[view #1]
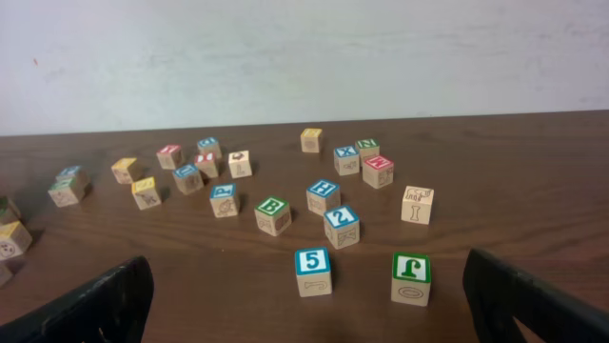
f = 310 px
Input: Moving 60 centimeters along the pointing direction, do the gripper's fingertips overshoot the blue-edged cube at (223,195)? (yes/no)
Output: Yes.
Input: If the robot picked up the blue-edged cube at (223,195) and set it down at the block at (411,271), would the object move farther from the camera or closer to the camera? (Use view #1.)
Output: Closer.
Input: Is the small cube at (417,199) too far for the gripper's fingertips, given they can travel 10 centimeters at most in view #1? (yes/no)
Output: Yes.
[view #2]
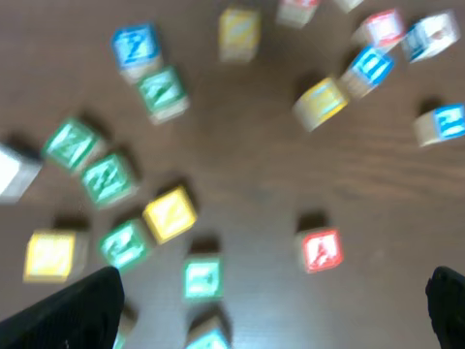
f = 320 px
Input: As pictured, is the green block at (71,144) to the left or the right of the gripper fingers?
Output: Left.
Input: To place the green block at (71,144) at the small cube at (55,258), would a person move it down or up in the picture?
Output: Down.
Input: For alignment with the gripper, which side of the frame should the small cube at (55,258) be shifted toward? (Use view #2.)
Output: Right.
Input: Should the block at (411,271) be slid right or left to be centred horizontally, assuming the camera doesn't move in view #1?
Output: Left.
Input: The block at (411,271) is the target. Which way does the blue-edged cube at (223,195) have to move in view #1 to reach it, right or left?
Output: Right.
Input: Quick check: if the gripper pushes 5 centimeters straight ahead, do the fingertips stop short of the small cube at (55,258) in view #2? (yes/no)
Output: Yes.
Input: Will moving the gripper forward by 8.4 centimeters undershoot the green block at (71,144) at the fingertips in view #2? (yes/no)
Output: Yes.
